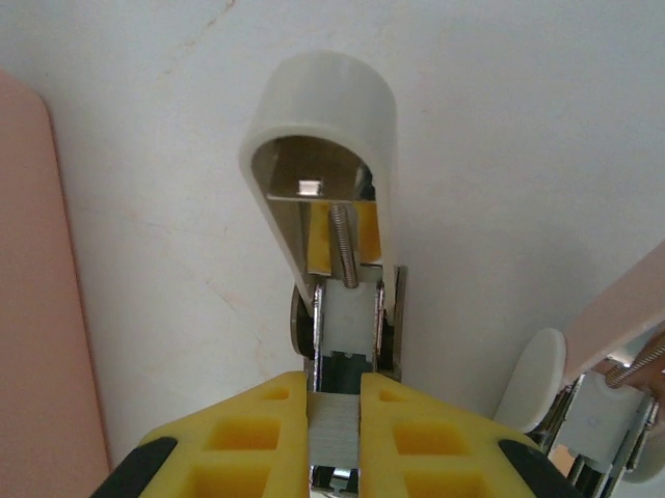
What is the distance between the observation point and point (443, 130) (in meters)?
0.118

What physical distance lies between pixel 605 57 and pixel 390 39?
59 millimetres

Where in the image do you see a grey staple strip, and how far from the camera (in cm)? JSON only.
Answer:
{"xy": [335, 420], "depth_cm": 9.3}

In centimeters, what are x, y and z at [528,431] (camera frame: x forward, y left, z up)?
(9.0, -4.4, -4.1)

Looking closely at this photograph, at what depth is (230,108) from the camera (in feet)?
0.433

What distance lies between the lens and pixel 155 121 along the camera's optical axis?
5.42 inches

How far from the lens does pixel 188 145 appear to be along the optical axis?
0.441 feet

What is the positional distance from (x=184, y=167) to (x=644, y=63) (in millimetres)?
137

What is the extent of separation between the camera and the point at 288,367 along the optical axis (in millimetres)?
124

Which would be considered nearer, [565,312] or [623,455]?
[623,455]

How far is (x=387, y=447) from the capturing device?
2.42 inches

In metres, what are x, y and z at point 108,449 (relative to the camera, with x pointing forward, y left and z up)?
(0.135, 0.074, -0.067)

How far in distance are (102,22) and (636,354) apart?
0.608 ft

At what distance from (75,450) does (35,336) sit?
0.119 feet

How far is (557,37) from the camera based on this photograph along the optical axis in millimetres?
113

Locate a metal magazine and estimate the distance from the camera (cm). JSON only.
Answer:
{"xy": [324, 135], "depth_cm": 5.1}

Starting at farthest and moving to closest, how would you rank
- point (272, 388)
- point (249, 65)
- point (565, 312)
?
point (249, 65)
point (565, 312)
point (272, 388)

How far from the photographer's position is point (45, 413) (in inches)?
4.40

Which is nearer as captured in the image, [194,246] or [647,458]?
[647,458]
